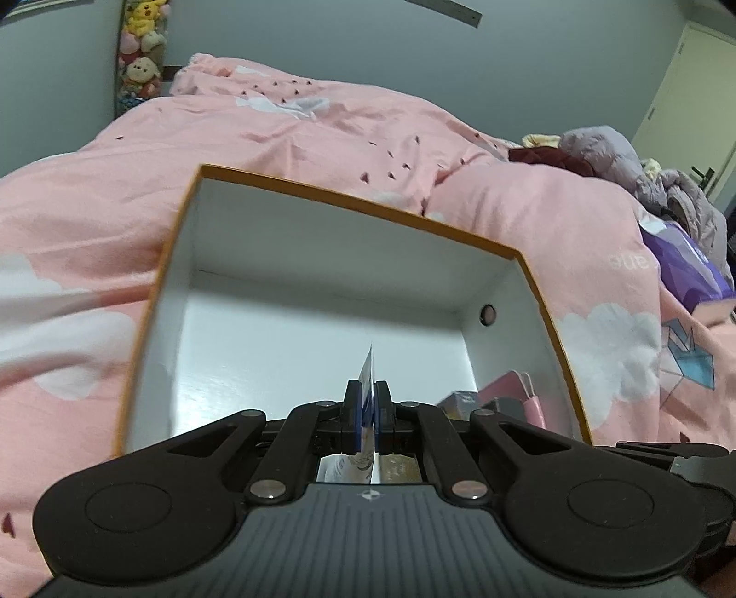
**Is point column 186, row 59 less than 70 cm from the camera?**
No.

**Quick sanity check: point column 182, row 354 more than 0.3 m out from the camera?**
No.

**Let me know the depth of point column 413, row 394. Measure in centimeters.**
Maybe 30.9 cm.

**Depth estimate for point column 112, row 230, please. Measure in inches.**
I'd estimate 7.6 in.

